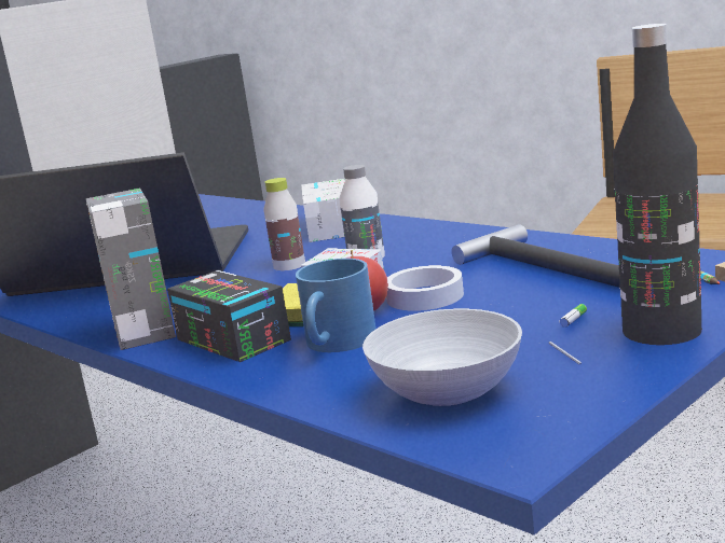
[request] Identify whichever of the box at (230, 315) and the surface at (169, 208) lies farther from the camera. Answer in JSON.
[reply] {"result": "surface at (169, 208)"}
[request] How far off is the bowl at (443, 349) from whoever took this picture? (Unit: centimeters) Round it. Answer in JSON.
[reply] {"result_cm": 95}
[request] which one closer to camera, the surface at (600, 273) or the surface at (648, 298)? Answer in JSON.
[reply] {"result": "surface at (648, 298)"}
[request] Depth to the surface at (309, 199), please. (Unit: centimeters) Round it. Answer in JSON.
[reply] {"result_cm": 146}
